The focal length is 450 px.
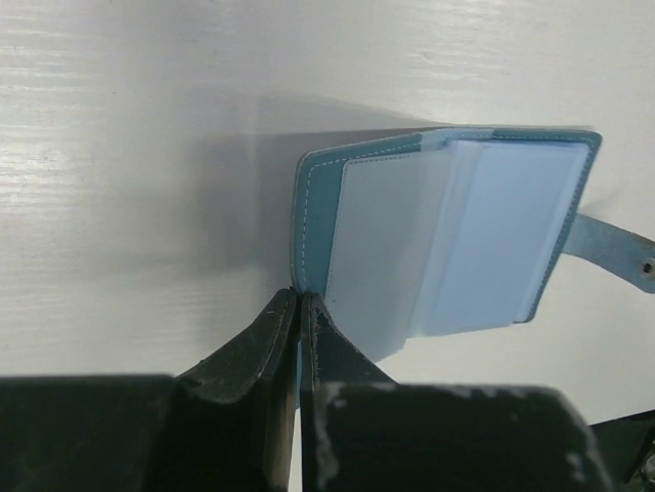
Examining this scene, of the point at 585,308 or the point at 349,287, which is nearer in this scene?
the point at 349,287

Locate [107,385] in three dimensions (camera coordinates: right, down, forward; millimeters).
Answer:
(-17, 11, 33)

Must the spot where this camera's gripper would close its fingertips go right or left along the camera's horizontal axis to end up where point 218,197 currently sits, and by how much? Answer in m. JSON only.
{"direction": "left", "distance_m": 0.031}

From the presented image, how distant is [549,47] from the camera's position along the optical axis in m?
0.175

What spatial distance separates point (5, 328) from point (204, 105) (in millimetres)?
106

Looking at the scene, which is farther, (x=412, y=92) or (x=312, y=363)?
(x=412, y=92)

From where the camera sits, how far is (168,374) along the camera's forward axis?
0.608ft

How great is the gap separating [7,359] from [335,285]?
124 millimetres

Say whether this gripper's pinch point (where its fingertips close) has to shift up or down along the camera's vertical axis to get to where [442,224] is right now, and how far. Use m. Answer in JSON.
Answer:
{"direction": "up", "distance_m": 0.025}

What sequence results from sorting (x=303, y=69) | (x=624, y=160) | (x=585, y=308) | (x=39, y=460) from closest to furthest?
(x=39, y=460) < (x=303, y=69) < (x=624, y=160) < (x=585, y=308)

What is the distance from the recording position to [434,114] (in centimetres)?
17.2

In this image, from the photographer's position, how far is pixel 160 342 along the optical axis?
0.177 metres

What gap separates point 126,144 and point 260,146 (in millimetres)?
43

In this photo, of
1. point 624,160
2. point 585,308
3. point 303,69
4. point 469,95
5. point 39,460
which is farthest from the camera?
point 585,308

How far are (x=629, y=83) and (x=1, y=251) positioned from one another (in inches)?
10.11

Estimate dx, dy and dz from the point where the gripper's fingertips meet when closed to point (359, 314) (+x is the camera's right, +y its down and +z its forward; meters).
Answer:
(0.019, 0.005, 0.006)

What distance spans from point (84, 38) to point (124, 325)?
100 millimetres

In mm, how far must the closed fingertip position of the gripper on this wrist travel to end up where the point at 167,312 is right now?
60

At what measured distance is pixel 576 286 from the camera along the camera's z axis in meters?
0.254

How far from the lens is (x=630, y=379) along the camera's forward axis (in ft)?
1.082

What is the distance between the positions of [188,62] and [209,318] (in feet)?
0.318

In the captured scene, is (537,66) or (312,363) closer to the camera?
(312,363)

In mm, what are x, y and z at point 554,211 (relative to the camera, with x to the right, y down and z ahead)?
(87, -13, 172)

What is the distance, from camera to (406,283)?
6.23 inches

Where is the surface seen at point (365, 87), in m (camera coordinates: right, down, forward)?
(0.013, -0.056, 0.157)

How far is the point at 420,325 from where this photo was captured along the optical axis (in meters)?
0.171

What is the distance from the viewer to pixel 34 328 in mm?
157
